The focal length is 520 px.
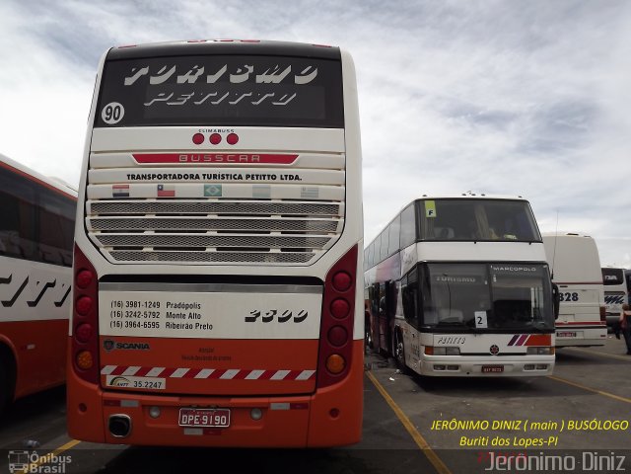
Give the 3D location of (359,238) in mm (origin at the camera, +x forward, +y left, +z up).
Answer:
(4613, -387, -13)

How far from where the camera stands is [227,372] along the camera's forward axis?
4.35 metres

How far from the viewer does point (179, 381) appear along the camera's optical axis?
4.34m

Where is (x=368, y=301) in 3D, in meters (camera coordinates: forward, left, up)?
(19.16, -1.93, -2.37)

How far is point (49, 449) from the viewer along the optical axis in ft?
19.4

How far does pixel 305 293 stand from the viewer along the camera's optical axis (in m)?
4.45

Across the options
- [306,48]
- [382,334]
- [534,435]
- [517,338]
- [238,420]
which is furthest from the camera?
[382,334]

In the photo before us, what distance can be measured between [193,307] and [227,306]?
0.94 ft

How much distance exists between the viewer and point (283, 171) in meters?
4.62

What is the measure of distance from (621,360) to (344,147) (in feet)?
49.2

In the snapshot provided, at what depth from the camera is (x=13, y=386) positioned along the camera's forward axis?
275 inches

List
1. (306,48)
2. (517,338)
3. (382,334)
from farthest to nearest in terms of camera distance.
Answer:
(382,334)
(517,338)
(306,48)

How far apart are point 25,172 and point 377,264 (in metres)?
11.9

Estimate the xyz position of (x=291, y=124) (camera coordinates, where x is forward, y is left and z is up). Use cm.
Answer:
(478, 22, 102)

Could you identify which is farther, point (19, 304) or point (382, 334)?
point (382, 334)

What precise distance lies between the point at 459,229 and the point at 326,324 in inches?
275

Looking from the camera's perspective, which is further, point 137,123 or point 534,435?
point 534,435

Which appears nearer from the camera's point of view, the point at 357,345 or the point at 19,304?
the point at 357,345

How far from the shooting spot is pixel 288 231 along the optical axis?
455 cm

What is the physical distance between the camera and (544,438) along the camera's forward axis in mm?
6621

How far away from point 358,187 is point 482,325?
252 inches

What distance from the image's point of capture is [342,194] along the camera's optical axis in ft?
15.3

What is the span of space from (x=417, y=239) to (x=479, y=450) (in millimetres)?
5272
